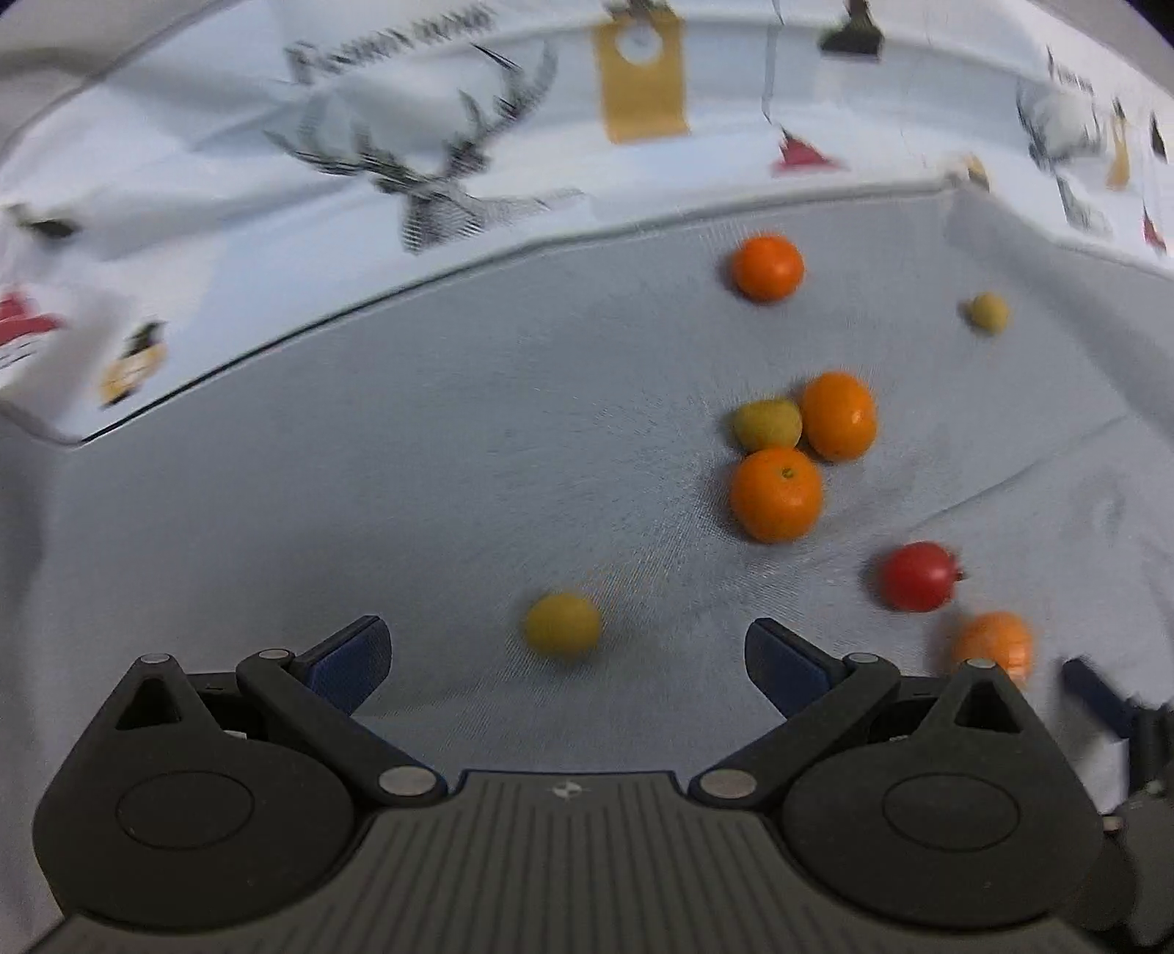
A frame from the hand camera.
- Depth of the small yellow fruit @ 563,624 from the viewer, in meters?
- 0.193 meters
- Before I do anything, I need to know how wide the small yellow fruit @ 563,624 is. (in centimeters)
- 2.9 centimeters
